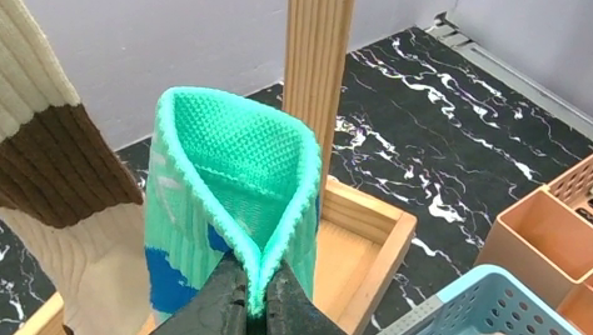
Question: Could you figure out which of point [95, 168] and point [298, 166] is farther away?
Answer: point [95, 168]

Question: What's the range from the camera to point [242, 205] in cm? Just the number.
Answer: 16.5

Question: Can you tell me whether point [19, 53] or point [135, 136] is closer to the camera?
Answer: point [19, 53]

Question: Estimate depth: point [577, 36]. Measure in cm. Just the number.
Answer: 74.2

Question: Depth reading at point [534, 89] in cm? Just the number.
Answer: 77.8

